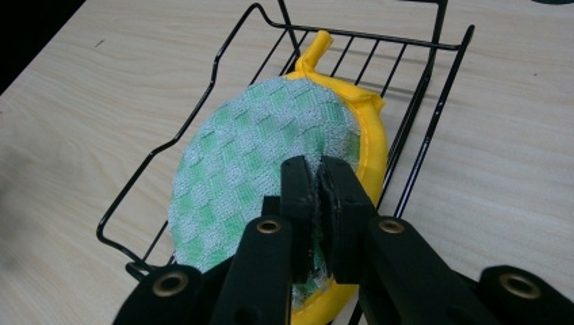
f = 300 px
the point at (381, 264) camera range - 2.4 in.
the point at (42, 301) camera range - 9.0 in.
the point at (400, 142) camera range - 7.6 in.
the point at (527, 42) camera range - 7.7 in.
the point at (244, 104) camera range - 6.1 in.
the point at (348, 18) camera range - 10.2 in.
